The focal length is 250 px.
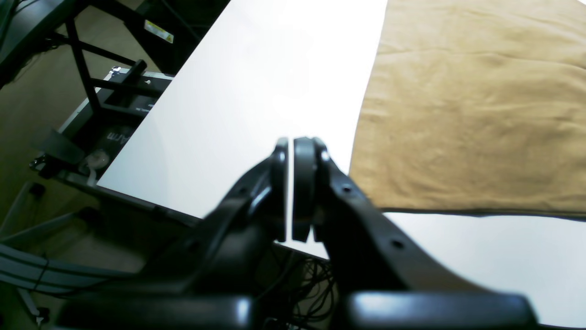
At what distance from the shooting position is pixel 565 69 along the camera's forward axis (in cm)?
24.1

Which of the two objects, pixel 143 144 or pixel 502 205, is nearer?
pixel 502 205

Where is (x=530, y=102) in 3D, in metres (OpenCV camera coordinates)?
(0.221, -0.061, 0.232)

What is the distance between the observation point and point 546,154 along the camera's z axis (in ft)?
0.676

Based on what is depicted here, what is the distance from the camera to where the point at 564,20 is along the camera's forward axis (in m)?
0.272

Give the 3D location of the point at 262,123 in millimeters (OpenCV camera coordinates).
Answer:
(-41, -51, 291)

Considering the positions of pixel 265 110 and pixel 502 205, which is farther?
pixel 265 110

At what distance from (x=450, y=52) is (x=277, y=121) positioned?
213 mm

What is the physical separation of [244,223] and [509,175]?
229mm

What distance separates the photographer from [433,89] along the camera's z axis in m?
0.262

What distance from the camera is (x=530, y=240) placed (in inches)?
7.07

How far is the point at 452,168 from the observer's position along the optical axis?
216 mm

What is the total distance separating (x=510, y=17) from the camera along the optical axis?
0.292m

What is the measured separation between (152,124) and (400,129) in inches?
12.24

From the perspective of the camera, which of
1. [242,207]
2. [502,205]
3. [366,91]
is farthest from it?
[366,91]

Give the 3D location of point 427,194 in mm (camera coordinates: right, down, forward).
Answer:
(109, 23, 209)

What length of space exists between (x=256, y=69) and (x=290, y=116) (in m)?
0.107

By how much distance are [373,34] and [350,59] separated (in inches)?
2.14

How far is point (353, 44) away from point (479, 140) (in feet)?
0.634

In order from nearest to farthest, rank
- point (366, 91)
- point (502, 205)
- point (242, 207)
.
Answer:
point (242, 207)
point (502, 205)
point (366, 91)

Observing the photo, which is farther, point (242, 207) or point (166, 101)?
point (166, 101)

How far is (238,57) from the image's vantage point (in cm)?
36.9

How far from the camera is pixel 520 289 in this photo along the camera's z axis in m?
0.167
